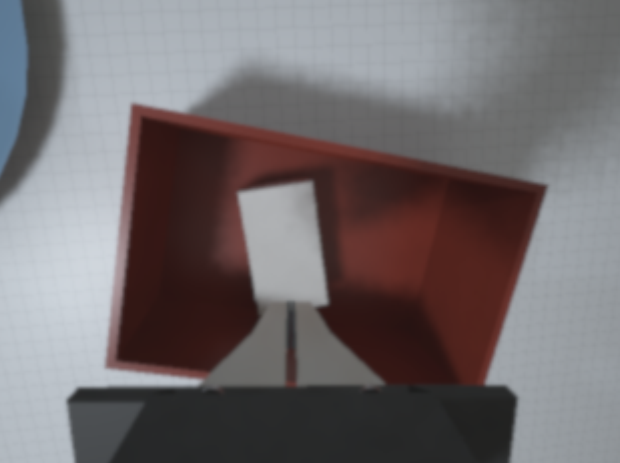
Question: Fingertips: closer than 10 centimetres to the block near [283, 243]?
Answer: Yes.

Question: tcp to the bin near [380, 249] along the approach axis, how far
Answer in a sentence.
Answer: The forward offset of the bin near [380, 249] from the gripper's fingertips along the gripper's pointing direction is 7.9 centimetres.

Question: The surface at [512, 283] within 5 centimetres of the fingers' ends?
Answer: No.

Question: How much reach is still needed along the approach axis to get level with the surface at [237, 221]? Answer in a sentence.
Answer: Along the gripper's pointing direction, the surface at [237, 221] lies ahead of the fingertips by 7.1 centimetres.

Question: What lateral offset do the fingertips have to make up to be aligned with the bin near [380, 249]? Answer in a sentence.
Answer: The side-to-side move that centers the gripper on the bin near [380, 249] is 5.6 centimetres right.

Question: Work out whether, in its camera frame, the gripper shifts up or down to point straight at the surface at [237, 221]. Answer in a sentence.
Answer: To point right at the surface at [237, 221], the image-frame shift for the gripper is up.

